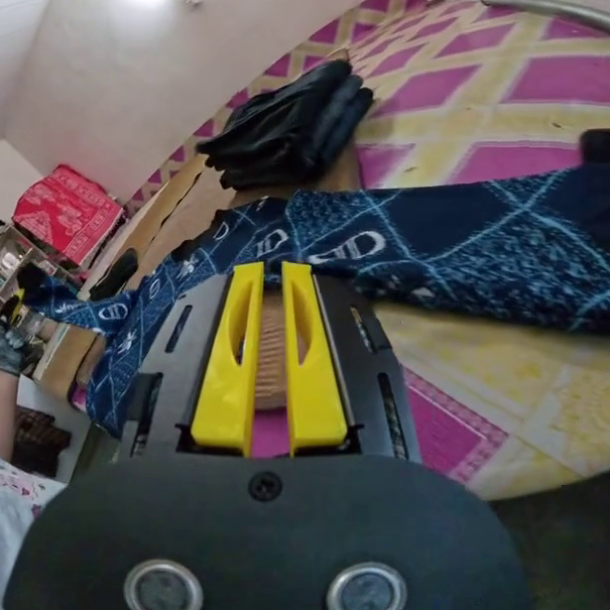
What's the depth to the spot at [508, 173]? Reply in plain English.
Around 0.26 m.
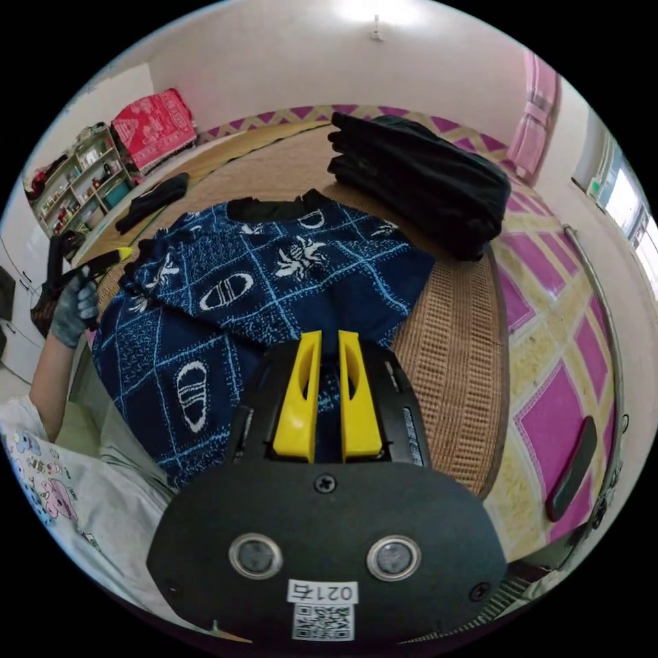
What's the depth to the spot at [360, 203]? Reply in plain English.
Around 0.34 m.
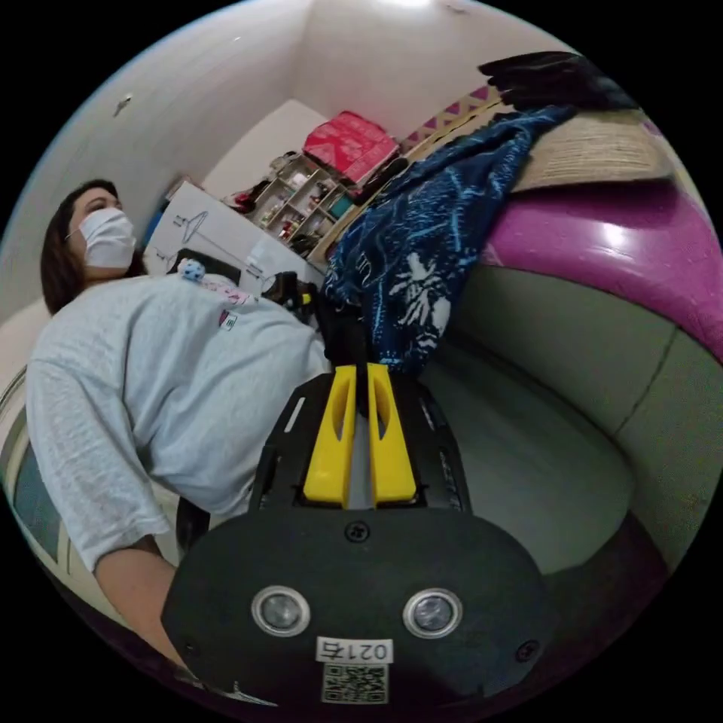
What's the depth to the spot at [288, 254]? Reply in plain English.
Around 2.29 m.
